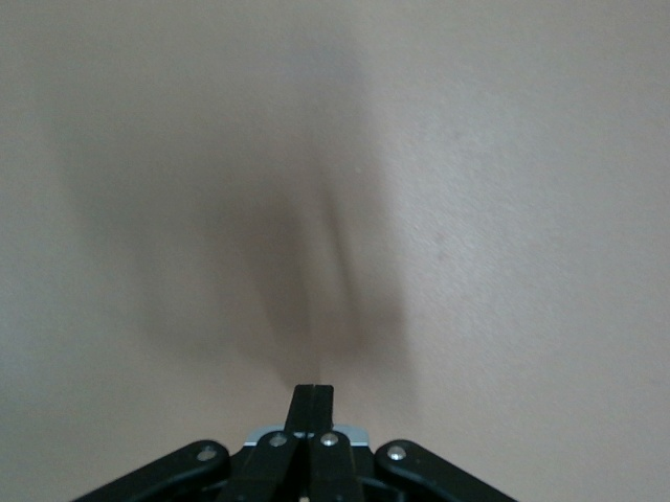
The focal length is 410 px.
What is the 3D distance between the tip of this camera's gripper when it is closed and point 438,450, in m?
0.055

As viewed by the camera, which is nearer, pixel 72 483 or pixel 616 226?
pixel 616 226

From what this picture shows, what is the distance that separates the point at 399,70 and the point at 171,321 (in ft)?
0.412

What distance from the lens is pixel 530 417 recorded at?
0.525ft

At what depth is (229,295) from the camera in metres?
0.155

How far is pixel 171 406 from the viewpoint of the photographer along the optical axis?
0.538 ft

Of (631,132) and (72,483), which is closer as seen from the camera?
(631,132)

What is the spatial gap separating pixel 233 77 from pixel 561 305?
146mm

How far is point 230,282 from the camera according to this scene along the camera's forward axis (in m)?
0.154

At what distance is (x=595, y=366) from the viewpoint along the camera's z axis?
6.13 inches

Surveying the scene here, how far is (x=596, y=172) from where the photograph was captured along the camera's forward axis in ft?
0.469

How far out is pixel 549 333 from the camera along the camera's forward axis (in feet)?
0.505

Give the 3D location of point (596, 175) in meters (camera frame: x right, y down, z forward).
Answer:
(0.092, -0.029, 0.143)

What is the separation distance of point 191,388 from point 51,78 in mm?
126

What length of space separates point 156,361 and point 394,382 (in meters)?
0.095

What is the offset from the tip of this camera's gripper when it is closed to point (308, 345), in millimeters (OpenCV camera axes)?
(-1, -27, -6)

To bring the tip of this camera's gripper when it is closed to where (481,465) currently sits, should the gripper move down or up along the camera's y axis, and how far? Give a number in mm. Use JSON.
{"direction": "down", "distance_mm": 24}

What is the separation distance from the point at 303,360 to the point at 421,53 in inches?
4.72

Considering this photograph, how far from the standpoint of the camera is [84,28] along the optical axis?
0.459 feet

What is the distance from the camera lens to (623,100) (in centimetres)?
13.9

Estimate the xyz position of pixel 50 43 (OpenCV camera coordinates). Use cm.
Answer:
(-10.1, -7.4, 14.1)

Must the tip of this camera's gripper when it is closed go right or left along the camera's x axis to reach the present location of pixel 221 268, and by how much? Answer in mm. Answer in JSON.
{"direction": "left", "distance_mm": 34}

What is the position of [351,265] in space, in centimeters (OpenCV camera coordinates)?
(0.5, 0.4, 15.2)

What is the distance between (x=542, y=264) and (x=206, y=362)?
134mm
